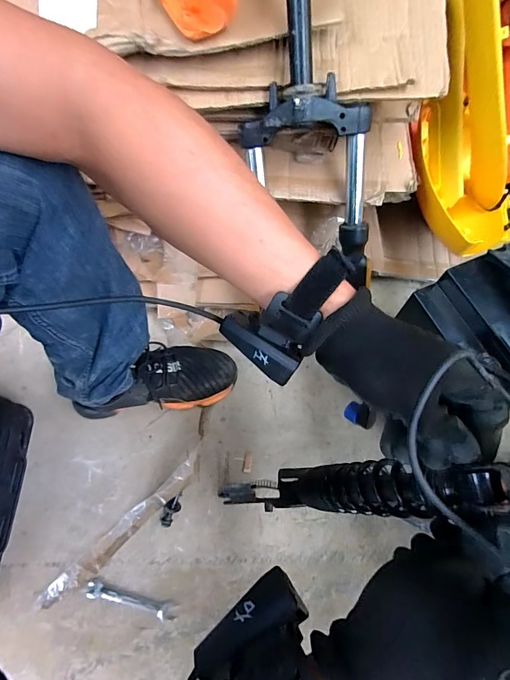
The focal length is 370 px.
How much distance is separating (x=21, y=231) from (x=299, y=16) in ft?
1.282

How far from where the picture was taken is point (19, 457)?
1.925 feet

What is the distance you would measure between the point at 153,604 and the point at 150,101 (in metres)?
0.612

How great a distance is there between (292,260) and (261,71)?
37.6 cm

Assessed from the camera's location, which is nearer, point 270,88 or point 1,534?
point 270,88

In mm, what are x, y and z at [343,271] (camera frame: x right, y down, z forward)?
(59, -46, 243)

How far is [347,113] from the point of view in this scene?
46.3cm

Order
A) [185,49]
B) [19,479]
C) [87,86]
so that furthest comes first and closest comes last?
[19,479] > [185,49] > [87,86]

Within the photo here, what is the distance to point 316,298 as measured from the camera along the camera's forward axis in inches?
9.34

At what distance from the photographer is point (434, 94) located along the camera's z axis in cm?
46.8

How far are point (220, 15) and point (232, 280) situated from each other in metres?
0.359

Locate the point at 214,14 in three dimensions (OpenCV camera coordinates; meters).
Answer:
(-0.045, -0.366, 0.410)

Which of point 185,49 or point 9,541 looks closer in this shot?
point 185,49

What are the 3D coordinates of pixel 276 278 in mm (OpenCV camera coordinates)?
(14, -40, 240)

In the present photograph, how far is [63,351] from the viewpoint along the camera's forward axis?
1.346 feet

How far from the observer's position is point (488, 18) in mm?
538

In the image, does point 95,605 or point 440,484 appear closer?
point 440,484

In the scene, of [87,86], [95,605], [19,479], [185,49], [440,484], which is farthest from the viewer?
[19,479]

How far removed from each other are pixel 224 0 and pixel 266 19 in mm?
54

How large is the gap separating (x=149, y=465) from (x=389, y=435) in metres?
0.445

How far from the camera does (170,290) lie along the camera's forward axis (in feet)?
2.183

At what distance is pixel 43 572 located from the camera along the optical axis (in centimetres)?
54.1

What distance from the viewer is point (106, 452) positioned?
0.601 m
